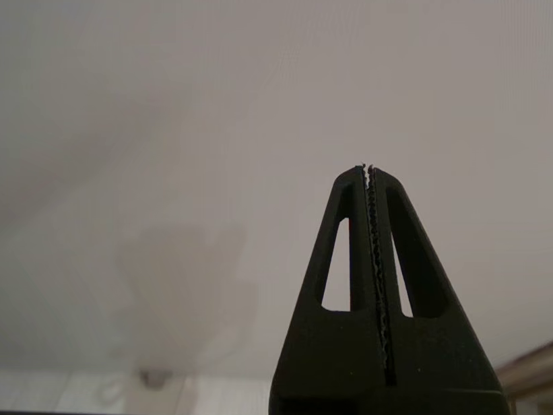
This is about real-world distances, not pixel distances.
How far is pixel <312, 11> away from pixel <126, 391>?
The distance is about 76.1 centimetres.
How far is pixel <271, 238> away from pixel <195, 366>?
The distance is about 45.7 centimetres.
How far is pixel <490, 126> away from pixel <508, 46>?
The distance is about 5.4 centimetres.
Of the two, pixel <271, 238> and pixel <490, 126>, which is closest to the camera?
Pixel <490, 126> sits closer.
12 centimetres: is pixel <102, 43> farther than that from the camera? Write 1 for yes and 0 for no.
1
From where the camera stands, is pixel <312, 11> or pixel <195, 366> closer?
The closer one is pixel <312, 11>.
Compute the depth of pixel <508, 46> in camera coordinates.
The depth is 20.2 centimetres.
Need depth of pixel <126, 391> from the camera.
It's roughly 78.0 centimetres from the lens.
